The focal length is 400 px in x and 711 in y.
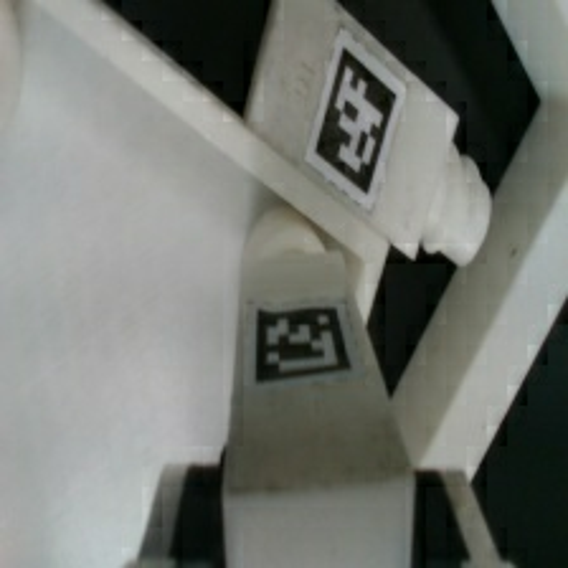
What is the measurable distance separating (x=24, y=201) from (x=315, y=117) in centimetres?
9.1

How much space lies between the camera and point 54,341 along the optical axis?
0.130 m

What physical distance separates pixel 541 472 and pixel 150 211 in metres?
0.197

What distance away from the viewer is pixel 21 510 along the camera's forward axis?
141 millimetres

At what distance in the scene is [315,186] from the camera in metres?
0.135

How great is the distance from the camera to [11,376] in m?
0.130

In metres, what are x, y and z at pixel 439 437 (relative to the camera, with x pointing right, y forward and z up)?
(0.059, 0.155, -0.034)

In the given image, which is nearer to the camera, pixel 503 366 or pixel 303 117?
pixel 303 117

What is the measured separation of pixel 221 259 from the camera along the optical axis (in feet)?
0.505

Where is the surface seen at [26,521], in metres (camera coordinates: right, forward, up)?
(-0.093, 0.143, -0.048)

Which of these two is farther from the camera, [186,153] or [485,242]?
[485,242]

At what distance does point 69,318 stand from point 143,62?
0.052 m

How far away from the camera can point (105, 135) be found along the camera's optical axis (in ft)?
0.420

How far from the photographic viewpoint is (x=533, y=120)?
167 millimetres

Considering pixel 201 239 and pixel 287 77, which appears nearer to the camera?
pixel 287 77

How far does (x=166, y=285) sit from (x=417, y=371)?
0.105 m

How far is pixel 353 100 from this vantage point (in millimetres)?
132

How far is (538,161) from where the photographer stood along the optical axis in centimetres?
15.9

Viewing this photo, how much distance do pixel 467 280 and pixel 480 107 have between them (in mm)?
40

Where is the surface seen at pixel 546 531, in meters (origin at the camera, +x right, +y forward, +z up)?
(0.134, 0.208, -0.074)

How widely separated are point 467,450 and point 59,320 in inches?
5.88
